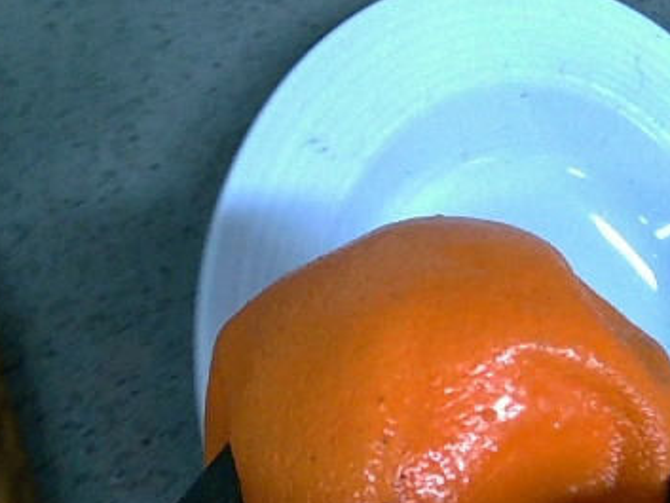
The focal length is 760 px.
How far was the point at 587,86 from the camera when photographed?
0.24 meters

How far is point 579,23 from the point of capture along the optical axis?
23.4 cm

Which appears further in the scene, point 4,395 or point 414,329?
point 4,395

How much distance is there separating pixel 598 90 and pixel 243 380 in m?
0.18

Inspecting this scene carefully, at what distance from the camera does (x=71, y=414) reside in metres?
0.19

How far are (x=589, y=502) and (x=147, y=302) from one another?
0.467 feet

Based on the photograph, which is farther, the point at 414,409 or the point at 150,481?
the point at 150,481

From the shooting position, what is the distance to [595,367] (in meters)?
0.08

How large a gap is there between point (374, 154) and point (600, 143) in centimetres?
8.6

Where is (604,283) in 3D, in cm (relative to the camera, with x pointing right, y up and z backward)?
(9.0, -1.1, -24.7)

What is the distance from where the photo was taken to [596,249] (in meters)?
0.25

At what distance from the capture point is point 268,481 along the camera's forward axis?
0.08 meters

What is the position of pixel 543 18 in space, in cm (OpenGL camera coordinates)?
(6.3, 7.0, -22.8)

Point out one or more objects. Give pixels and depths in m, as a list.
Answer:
- orange [446,484]: 0.077 m
- plate [536,149]: 0.237 m

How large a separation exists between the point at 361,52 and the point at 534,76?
0.199 feet

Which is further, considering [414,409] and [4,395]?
[4,395]

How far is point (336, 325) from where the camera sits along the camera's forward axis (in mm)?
86

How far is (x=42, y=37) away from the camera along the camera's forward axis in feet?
0.67
